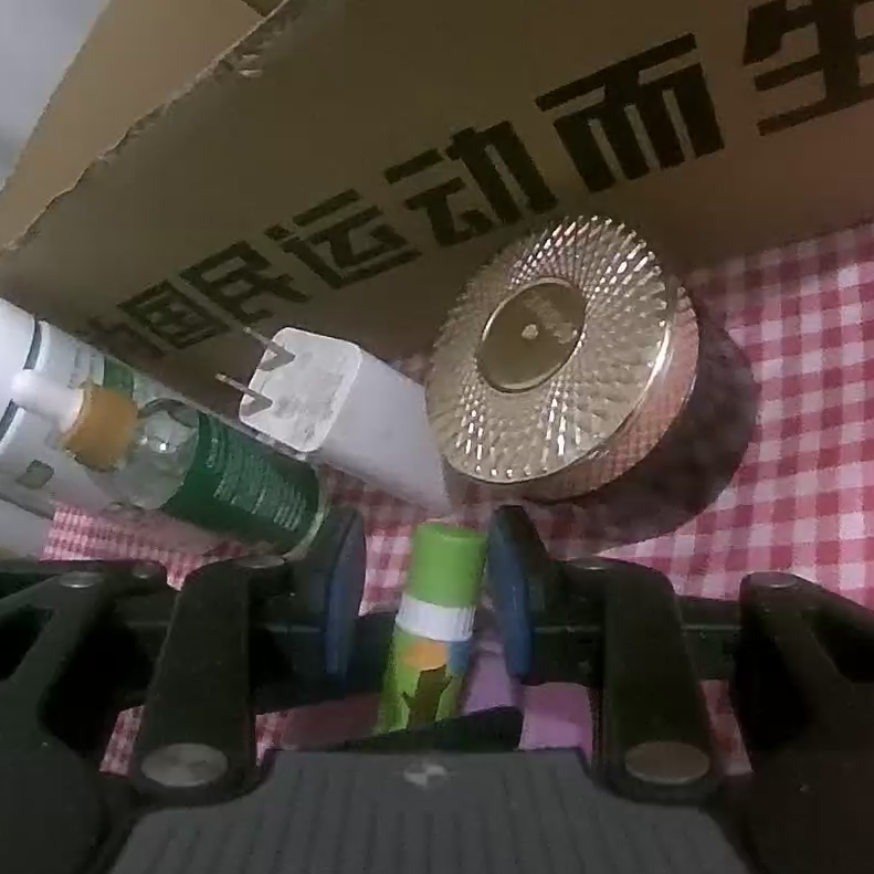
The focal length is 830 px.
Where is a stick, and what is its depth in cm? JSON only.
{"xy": [429, 665], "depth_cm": 13.2}
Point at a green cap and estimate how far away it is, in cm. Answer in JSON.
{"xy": [448, 555], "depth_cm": 13.9}
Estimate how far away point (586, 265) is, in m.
0.150
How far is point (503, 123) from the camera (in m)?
0.147
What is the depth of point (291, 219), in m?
0.185
